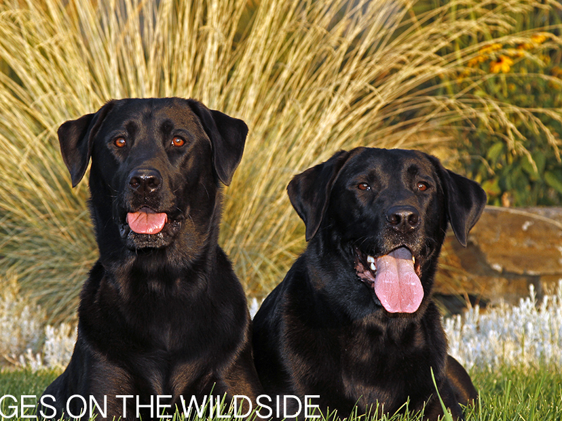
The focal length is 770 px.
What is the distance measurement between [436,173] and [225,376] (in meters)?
1.08

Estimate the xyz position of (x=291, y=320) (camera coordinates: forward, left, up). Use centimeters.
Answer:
(270, -4, -39)

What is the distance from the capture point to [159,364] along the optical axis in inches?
95.0

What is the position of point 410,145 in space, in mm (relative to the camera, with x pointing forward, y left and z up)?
(5470, -918, 461)

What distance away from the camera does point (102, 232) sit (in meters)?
2.64

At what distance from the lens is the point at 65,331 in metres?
4.48

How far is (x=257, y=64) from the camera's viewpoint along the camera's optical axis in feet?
16.4

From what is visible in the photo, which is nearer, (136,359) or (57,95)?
(136,359)

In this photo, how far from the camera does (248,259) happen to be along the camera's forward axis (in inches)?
185

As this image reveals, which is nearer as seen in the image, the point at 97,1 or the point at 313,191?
the point at 313,191

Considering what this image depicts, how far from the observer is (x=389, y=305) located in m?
2.52

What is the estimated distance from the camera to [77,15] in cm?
554

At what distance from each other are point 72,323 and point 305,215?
2.55 m

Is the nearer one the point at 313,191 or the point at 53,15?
the point at 313,191

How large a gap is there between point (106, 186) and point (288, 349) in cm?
85

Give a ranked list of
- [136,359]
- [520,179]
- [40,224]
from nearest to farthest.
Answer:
[136,359]
[40,224]
[520,179]

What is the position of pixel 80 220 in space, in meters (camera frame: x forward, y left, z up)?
(4.81, 1.27, -0.06)

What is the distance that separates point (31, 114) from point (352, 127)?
7.32 feet

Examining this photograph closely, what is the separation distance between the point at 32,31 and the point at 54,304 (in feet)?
6.19

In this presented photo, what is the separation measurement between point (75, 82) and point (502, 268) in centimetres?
309

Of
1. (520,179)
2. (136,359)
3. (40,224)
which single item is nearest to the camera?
(136,359)

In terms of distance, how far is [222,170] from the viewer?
8.93 feet

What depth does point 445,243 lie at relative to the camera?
5.29 meters
